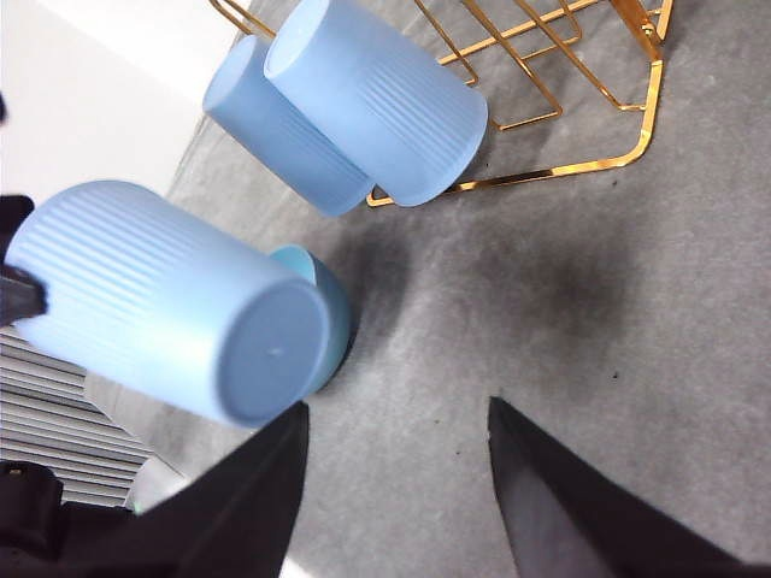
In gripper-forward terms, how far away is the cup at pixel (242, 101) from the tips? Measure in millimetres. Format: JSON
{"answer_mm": 237}
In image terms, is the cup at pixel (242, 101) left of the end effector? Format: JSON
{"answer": true}
